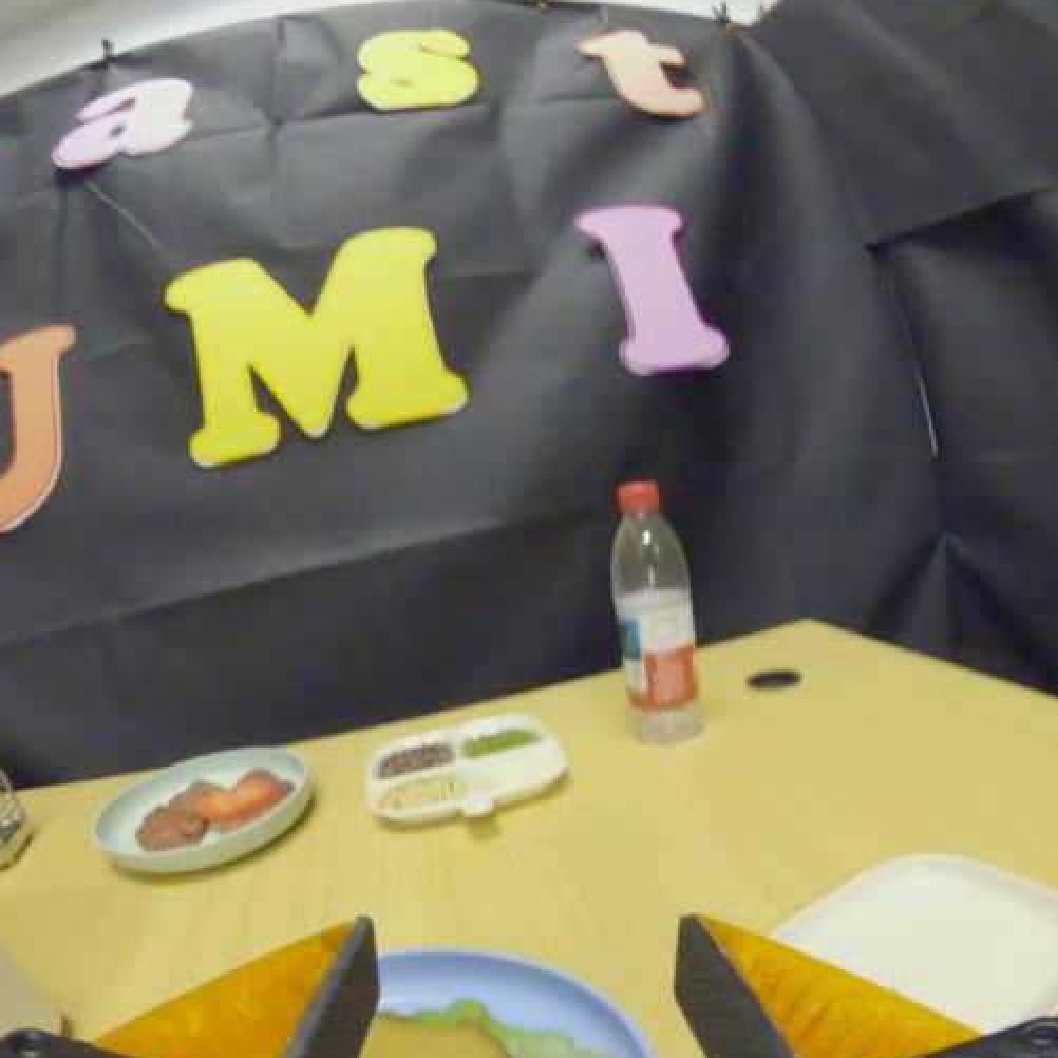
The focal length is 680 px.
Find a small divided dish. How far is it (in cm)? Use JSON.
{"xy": [465, 769], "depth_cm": 52.9}
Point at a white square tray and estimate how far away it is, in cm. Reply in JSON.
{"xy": [951, 936], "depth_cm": 23.3}
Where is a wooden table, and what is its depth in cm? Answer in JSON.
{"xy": [1033, 765], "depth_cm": 36.4}
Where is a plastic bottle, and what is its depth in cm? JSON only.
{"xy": [653, 617], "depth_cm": 52.9}
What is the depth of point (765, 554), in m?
0.95
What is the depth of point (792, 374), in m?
0.89
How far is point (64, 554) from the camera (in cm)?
70.1
